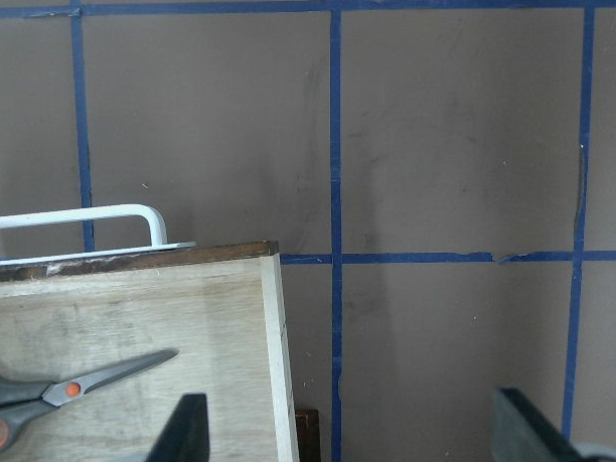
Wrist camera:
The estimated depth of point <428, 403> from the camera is 48.1 centimeters.
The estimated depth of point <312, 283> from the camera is 46.5 centimeters.
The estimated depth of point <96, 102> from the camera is 44.5 centimeters.
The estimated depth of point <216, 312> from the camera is 35.4 centimeters.
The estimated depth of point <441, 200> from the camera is 45.3 centimeters.
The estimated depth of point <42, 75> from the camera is 44.2 centimeters.
